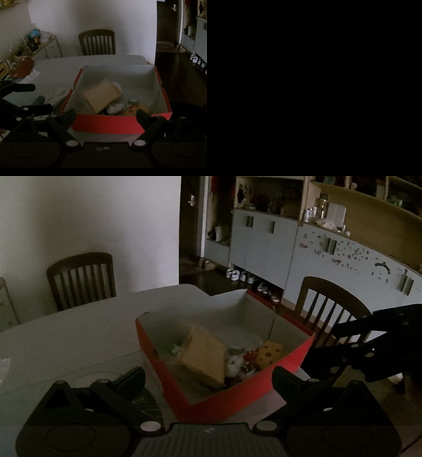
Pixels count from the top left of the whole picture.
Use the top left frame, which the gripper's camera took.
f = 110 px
Measured from the camera, the white wall located at (93, 10) is 1037 millimetres away.
The surface at (73, 12) has a depth from the camera of 1056 millimetres.
Measured from the camera, the farther of the surface at (35, 65) and the surface at (34, 36) is the surface at (34, 36).
The range from the camera to the surface at (153, 100) is 382 millimetres.
